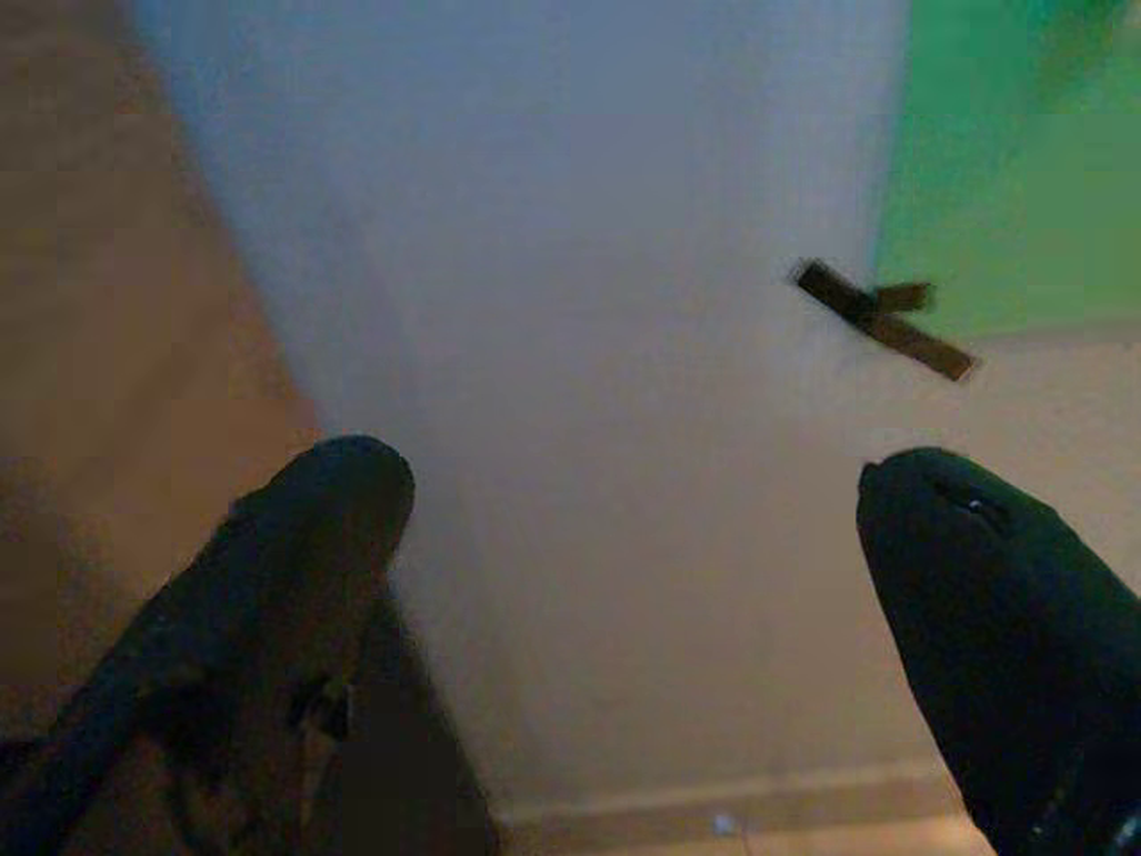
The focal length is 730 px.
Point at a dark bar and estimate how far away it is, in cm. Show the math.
Location: (885, 320)
Edges: (874, 339), (903, 283)
Size in the image = √((903 − 874)² + (339 − 283)²) = 63 px
Real size ≈ 3.4 cm
Depth = focal length × real size ÷ size in the image = 730 × 3.4 ÷ 63 = 39.4 cm
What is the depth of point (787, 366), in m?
0.422
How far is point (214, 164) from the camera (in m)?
0.326
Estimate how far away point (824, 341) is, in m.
0.413
